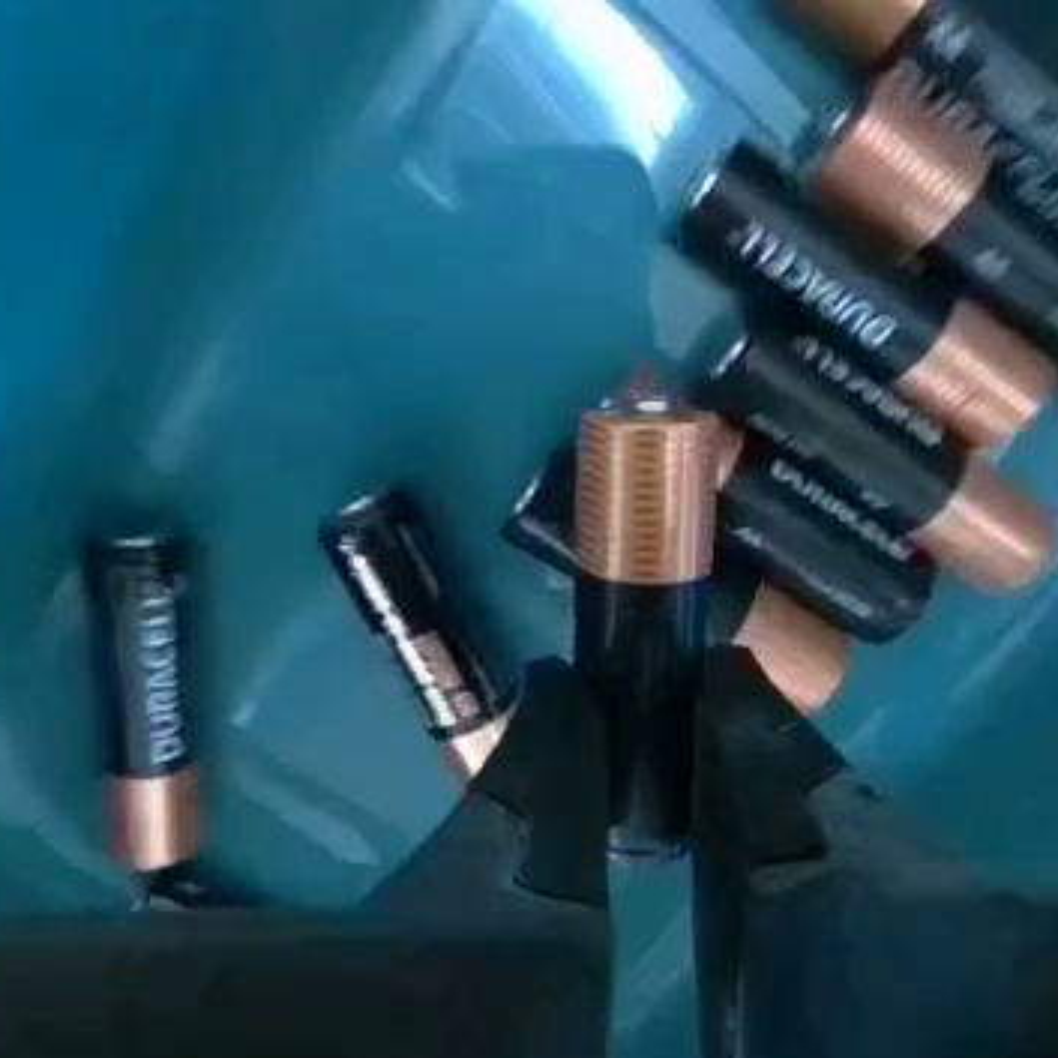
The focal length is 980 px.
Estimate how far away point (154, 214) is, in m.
0.097
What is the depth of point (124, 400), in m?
0.118
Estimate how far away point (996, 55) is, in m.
0.101
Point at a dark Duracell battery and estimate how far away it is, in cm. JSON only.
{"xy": [822, 286], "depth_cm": 10.8}
